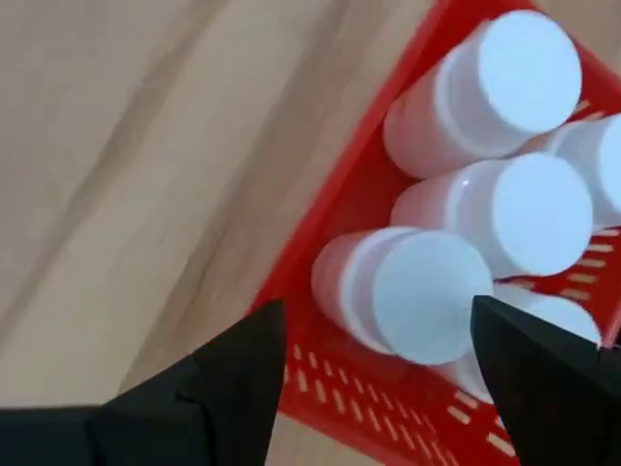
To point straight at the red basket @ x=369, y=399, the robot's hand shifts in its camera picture down.
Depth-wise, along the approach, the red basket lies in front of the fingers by three centimetres.
